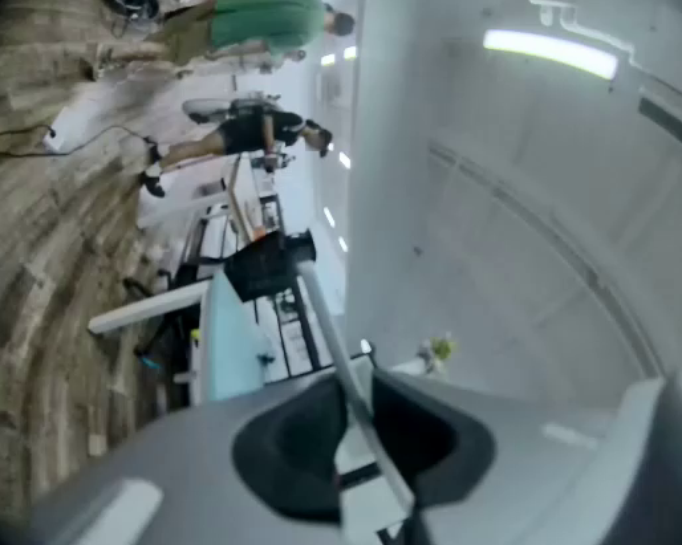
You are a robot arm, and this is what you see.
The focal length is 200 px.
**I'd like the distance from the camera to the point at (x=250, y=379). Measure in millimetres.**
643

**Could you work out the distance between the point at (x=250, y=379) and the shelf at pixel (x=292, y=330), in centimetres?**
480.4

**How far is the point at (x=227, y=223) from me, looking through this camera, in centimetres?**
247.3

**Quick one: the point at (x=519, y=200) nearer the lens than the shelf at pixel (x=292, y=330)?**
Yes.

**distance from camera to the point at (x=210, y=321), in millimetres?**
531

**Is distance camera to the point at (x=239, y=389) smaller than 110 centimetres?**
Yes.

